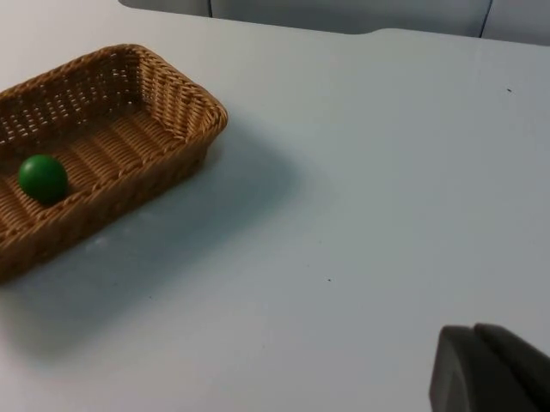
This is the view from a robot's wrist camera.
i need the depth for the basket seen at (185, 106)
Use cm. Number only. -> 54.5
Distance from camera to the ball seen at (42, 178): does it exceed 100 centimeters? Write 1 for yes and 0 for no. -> 0
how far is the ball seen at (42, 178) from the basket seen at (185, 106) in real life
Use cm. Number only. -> 15.7
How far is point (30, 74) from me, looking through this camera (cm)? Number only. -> 65.3
